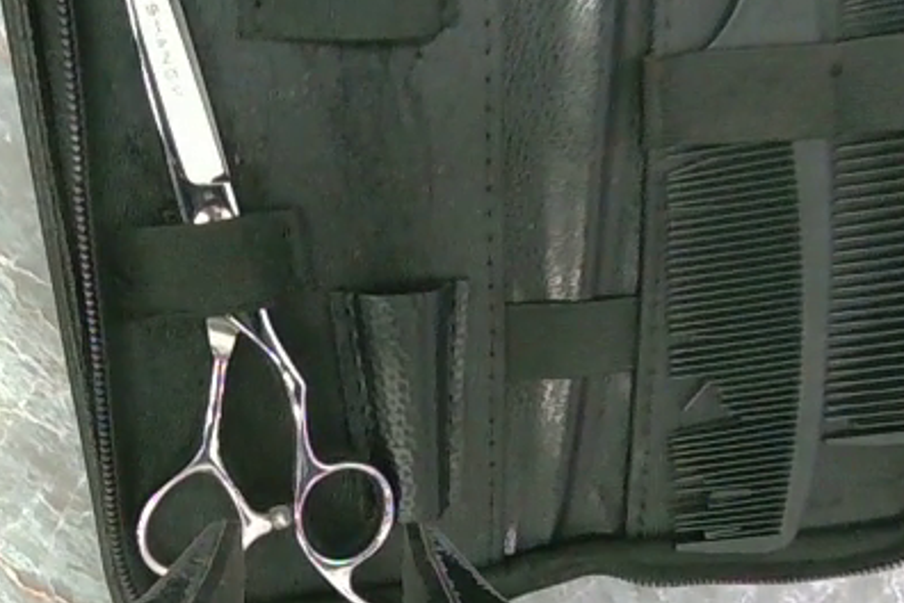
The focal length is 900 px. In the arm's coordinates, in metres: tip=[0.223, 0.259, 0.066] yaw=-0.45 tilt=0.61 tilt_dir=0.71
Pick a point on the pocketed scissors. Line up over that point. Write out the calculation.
Pocketed scissors: at (154, 10)
Spot straight below the gripper: (268, 459)
Offset right in the image: about -0.019 m
Offset up in the image: about 0.087 m
Image right, in the arm's axes = (cos(yaw), sin(yaw)) = (cos(-0.45), sin(-0.45)) = (0.900, -0.435)
Image up, in the arm's axes = (-sin(yaw), cos(yaw)) = (0.435, 0.900)
Move = offset right * image right + offset up * image up = -0.019 * (0.900, -0.435) + 0.087 * (0.435, 0.900) = (0.021, 0.087) m
Target = tip + move = (0.223, 0.259) + (0.021, 0.087) = (0.244, 0.346) m
Distance to move = sqrt(0.021^2 + 0.087^2) = 0.089 m
Already lined up (within 0.02 m)? 0.089 >= 0.02, so no
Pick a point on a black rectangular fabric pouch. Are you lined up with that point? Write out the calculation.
Black rectangular fabric pouch: at (642, 179)
Spot straight below the gripper: (268, 459)
Offset right in the image: about 0.083 m
Offset up in the image: about 0.057 m
Image right, in the arm's axes = (cos(yaw), sin(yaw)) = (cos(-0.45), sin(-0.45)) = (0.900, -0.435)
Image up, in the arm's axes = (-sin(yaw), cos(yaw)) = (0.435, 0.900)
Move = offset right * image right + offset up * image up = 0.083 * (0.900, -0.435) + 0.057 * (0.435, 0.900) = (0.099, 0.015) m
Target = tip + move = (0.223, 0.259) + (0.099, 0.015) = (0.322, 0.274) m
Distance to move = sqrt(0.099^2 + 0.015^2) = 0.100 m
Lined up (within 0.02 m)? 0.100 >= 0.02, so no
